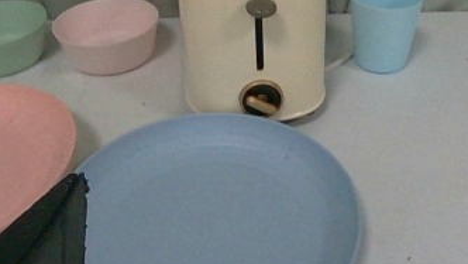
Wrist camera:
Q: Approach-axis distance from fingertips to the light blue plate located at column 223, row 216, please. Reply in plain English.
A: The fingertips would draw level with the light blue plate located at column 223, row 216 after a forward move of 232 mm.
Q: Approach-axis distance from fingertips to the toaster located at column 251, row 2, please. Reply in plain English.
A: The fingertips would draw level with the toaster located at column 251, row 2 after a forward move of 331 mm.
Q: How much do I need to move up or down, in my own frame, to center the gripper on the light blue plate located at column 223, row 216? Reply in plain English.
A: Seen from the wrist camera, the light blue plate located at column 223, row 216 sits off the gripper axis vertically, at 255 mm down.
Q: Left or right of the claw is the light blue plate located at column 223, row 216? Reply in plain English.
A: Measured against the claw, the light blue plate located at column 223, row 216 lies left.
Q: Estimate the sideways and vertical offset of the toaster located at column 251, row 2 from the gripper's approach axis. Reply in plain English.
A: The in-plane displacement from the gripper axis to the toaster located at column 251, row 2 amounts to 6 mm to the left and 121 mm down.
